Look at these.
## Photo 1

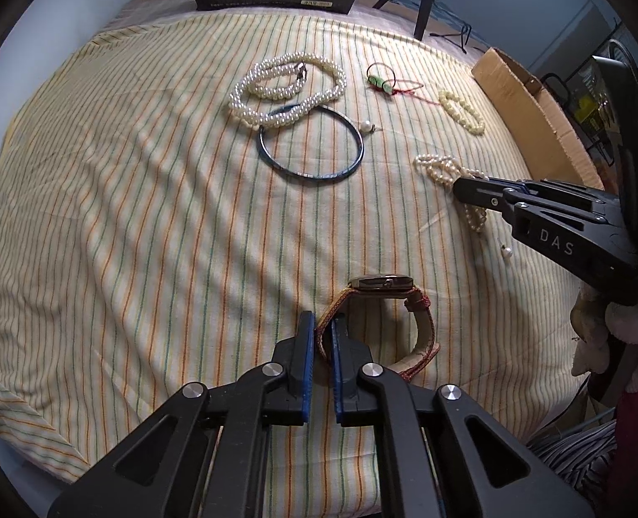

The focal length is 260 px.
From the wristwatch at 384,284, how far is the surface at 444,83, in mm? Roughly 271 mm
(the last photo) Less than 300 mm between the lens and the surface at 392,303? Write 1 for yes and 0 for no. 1
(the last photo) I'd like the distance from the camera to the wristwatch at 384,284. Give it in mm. Roughly 118 mm
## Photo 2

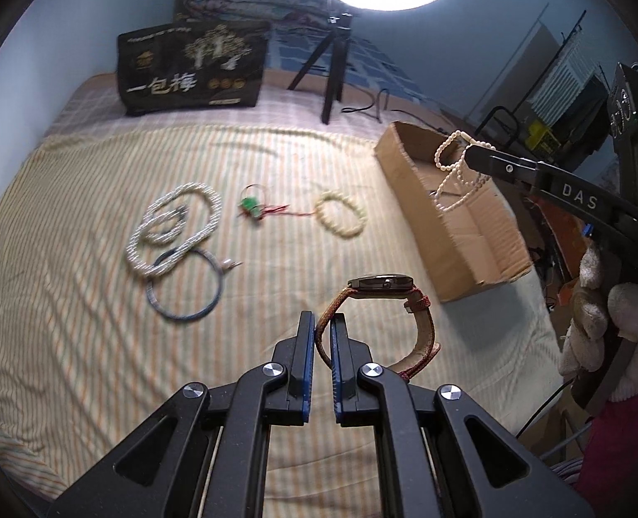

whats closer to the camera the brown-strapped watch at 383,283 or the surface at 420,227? The brown-strapped watch at 383,283
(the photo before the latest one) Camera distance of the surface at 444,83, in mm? Roughly 224 mm
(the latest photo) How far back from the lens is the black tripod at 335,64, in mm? Roughly 328 mm
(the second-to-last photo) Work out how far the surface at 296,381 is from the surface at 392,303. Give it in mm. Roughly 80 mm
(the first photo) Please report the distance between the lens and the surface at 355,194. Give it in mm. Roughly 149 mm
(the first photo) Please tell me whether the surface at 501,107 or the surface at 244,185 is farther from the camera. The surface at 501,107
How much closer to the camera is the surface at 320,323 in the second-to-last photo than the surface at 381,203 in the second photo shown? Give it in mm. 205 mm
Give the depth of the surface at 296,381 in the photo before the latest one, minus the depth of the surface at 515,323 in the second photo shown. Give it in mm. -223 mm
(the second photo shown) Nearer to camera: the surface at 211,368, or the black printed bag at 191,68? The surface at 211,368
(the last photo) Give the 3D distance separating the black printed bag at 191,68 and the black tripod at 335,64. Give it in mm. Roughly 228 mm
